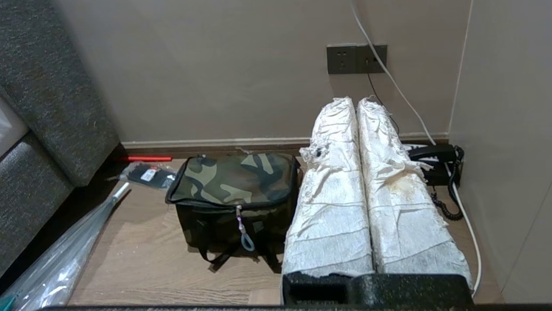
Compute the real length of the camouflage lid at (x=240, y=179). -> 30.5 cm
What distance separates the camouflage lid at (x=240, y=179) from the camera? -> 89.9 cm
